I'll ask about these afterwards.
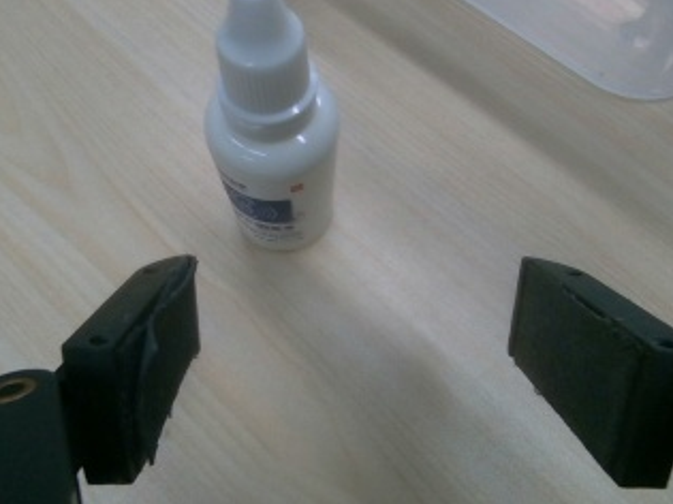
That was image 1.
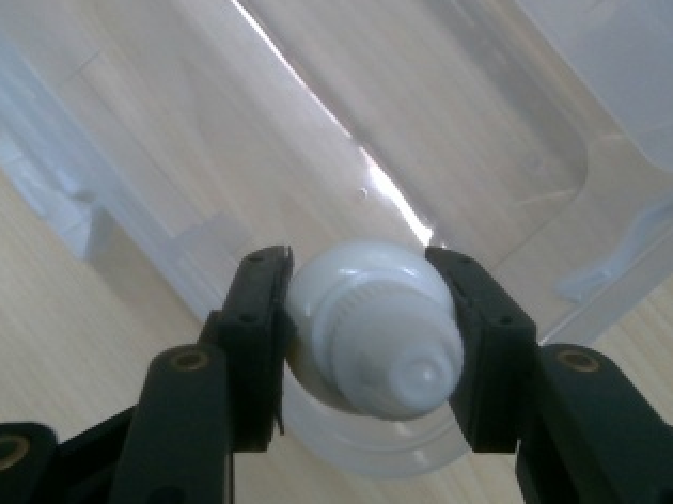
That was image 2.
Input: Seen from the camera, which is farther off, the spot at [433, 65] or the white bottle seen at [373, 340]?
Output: spot at [433, 65]
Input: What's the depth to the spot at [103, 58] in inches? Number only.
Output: 8.9
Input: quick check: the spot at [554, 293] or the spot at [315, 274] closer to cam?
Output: spot at [315, 274]
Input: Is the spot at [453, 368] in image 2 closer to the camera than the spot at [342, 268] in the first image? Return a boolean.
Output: True
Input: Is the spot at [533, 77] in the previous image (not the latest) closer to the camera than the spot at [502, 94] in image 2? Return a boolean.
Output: True
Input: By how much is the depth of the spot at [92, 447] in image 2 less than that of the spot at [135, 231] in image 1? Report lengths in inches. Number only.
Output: 3.2
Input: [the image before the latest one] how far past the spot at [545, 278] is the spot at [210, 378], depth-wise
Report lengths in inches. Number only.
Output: 1.7
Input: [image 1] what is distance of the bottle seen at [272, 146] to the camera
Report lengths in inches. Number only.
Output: 3.7
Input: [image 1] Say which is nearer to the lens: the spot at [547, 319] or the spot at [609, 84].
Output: spot at [547, 319]
